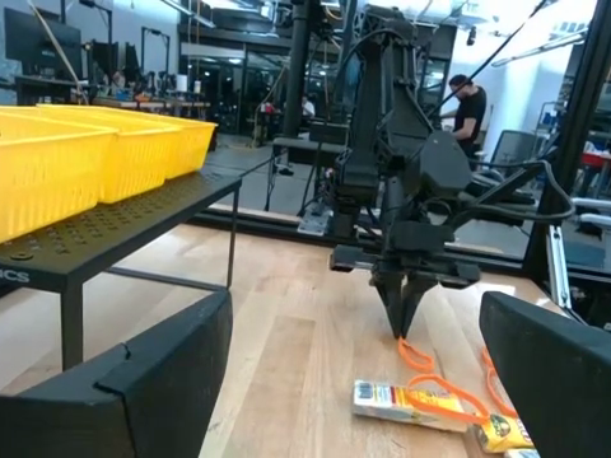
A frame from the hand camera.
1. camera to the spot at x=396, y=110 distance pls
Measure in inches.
21.3 inches
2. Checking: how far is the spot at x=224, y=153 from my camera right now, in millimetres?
4591 millimetres
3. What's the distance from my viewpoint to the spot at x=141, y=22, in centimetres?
437.3 centimetres
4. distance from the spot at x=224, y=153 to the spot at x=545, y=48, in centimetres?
340.2 centimetres
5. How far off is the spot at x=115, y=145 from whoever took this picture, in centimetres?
29.9 centimetres
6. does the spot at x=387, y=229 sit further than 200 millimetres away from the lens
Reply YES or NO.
YES
